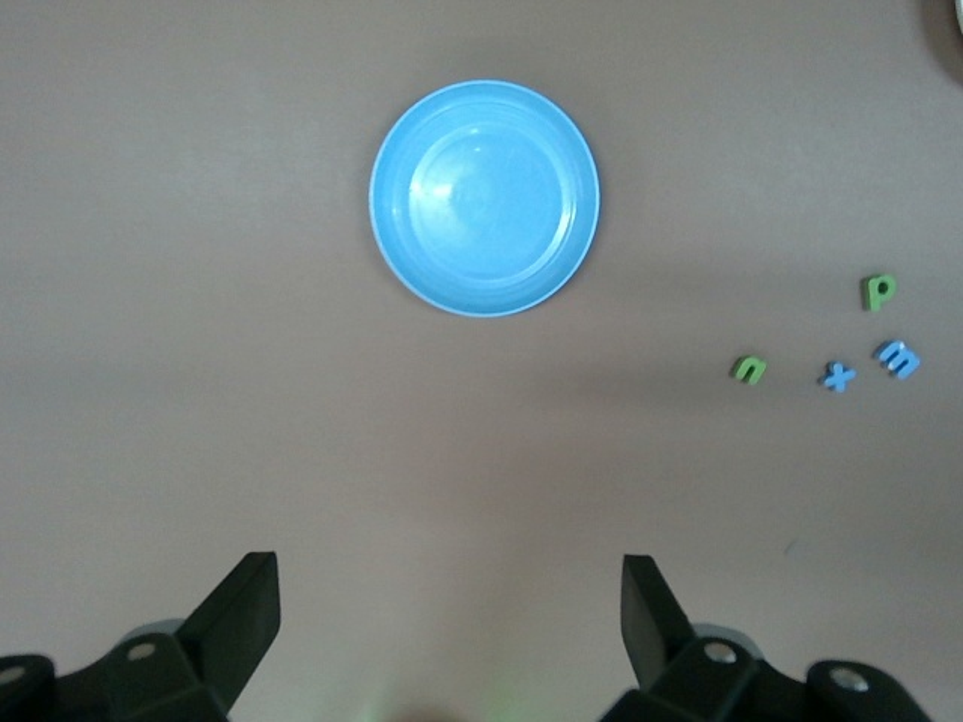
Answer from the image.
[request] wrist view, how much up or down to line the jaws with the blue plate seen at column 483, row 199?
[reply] 18.1 cm up in the wrist view.
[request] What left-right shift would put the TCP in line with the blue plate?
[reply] From here, 0.7 cm right.
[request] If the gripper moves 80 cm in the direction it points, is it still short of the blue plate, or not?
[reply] Nope.
